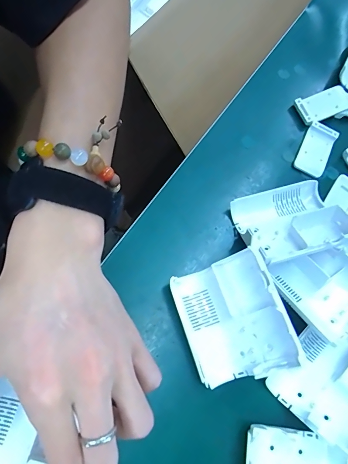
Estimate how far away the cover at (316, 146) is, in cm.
31.6
